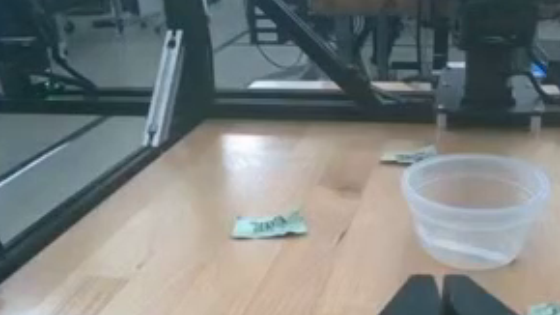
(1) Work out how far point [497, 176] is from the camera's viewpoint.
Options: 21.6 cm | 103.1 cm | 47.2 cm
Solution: 47.2 cm
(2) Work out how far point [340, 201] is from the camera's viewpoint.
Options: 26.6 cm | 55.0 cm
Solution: 55.0 cm
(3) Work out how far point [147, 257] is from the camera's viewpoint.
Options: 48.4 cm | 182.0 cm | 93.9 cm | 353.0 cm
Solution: 48.4 cm
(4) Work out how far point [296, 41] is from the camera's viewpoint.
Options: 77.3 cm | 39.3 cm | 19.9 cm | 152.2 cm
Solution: 77.3 cm
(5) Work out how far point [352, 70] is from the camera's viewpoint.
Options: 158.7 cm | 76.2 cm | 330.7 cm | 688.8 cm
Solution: 76.2 cm
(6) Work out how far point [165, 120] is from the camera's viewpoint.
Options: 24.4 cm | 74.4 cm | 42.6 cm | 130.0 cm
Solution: 74.4 cm
